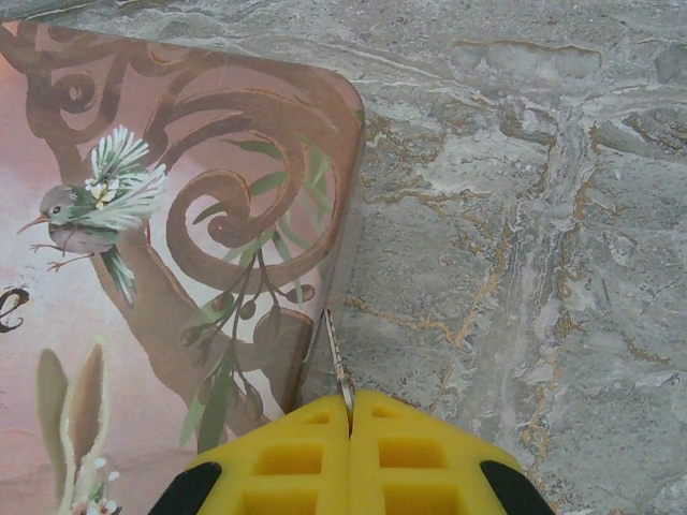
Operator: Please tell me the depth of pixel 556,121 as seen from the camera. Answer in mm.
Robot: 191 millimeters.
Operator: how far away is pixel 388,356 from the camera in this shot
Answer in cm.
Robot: 17.0 centimeters.
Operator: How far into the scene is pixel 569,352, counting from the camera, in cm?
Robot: 16.6 centimeters.
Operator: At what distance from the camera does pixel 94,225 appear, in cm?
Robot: 11.6 centimeters.
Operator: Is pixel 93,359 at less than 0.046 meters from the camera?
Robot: Nope.
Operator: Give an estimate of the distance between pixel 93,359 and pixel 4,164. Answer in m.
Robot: 0.067 meters.
